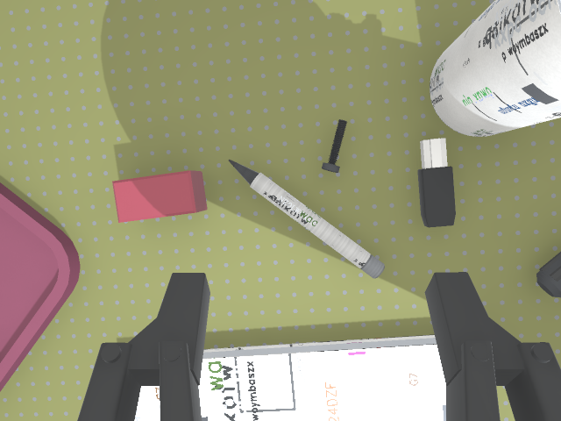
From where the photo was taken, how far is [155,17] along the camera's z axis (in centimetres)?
24.9

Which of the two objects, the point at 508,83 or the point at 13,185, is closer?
the point at 508,83

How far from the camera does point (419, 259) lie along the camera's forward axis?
0.809 feet

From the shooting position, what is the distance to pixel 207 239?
0.837ft

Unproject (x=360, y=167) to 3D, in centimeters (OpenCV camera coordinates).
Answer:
(4.4, -2.4, 24.6)

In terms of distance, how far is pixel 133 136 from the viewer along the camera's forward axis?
0.835ft

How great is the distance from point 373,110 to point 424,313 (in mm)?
116

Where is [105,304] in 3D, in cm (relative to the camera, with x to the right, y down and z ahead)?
(-10.3, 5.6, 26.2)

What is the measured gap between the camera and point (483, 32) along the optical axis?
0.161 metres

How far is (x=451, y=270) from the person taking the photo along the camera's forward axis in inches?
9.67

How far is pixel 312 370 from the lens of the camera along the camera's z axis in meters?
0.240

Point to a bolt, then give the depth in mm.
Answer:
(336, 148), 240 mm

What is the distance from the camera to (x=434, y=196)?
0.232 meters

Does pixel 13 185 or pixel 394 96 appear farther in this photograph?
pixel 13 185

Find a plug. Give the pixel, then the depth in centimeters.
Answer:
(436, 185), 23.2 centimeters

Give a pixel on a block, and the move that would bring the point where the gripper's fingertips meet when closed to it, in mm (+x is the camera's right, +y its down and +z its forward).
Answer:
(159, 196), offset (-73, -29, 97)

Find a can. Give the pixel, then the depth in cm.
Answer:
(501, 70), 15.2 cm

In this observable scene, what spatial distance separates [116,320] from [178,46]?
16.2 cm

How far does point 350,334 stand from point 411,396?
4.5 cm

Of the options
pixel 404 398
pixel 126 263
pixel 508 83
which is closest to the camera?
pixel 508 83

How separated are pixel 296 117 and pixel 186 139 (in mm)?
64

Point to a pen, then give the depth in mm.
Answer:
(311, 221), 240 mm
